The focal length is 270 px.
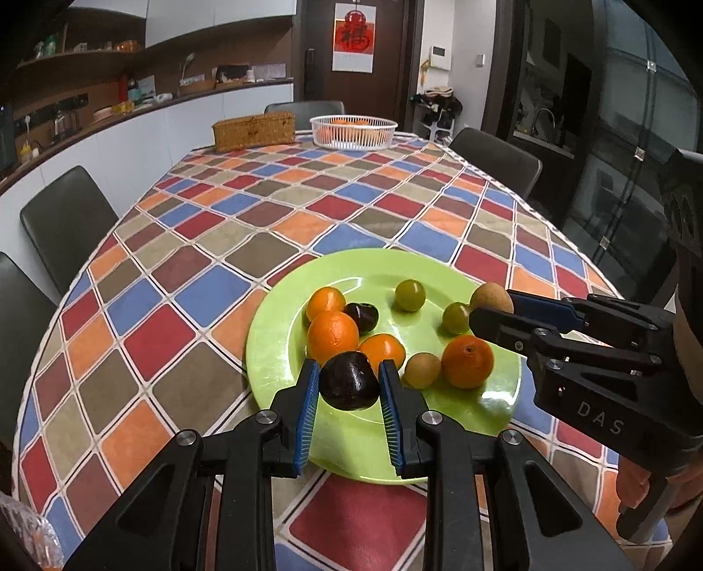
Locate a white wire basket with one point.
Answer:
(354, 131)

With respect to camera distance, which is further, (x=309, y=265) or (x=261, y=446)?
(x=309, y=265)

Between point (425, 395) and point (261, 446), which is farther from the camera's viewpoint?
point (425, 395)

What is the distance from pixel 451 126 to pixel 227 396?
222.1 centimetres

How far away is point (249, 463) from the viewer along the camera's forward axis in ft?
0.190

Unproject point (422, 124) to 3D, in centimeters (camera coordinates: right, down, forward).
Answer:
(59.0, -138.7, 176.7)

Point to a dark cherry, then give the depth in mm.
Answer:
[349,381], 111 mm

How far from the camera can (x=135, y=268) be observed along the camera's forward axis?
27.8 centimetres

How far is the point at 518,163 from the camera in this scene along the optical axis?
20.38 inches

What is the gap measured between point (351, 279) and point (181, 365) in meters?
0.173

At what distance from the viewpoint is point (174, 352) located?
0.648ft

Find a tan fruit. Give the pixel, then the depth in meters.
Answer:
(422, 370), 0.175 meters

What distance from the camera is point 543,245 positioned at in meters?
0.367

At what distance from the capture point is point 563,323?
118 mm

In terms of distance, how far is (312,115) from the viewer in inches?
37.46

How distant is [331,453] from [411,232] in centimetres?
28.9

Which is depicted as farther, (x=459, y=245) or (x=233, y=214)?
(x=233, y=214)

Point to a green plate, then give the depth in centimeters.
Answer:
(281,352), 19.1 centimeters

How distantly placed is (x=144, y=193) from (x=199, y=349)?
54.0 cm

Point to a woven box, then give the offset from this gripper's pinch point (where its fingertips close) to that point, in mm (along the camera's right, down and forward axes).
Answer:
(254, 131), offset (-279, -530, 522)

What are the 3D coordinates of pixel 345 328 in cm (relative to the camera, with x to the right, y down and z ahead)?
(-0.2, 2.0, 17.9)

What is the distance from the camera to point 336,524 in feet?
0.390
